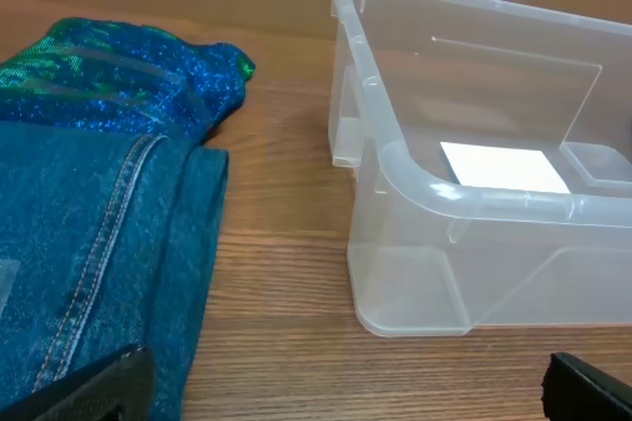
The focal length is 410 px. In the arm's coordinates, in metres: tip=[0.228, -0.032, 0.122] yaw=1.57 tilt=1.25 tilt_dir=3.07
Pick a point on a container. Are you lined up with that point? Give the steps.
Container: at (470, 198)
Spot straight below the gripper: below the image
Gap right in the image: about 0.049 m
Gap up in the image: about 0.073 m
Image right, in the arm's axes = (cos(yaw), sin(yaw)) = (cos(1.57), sin(1.57)) = (0.001, 1.000)
Image up, in the arm's axes = (-sin(yaw), cos(yaw)) = (-1.000, 0.001)
Move = gap right * image right + gap up * image up = 0.049 * (0.001, 1.000) + 0.073 * (-1.000, 0.001) = (-0.073, 0.049) m
New position = tip + move = (0.228, -0.032) + (-0.073, 0.049) = (0.155, 0.017) m
Distance to move = sqrt((-0.073)^2 + 0.049^2) = 0.088 m
Lined up (within 0.02 m)? 0.088 >= 0.02, so no
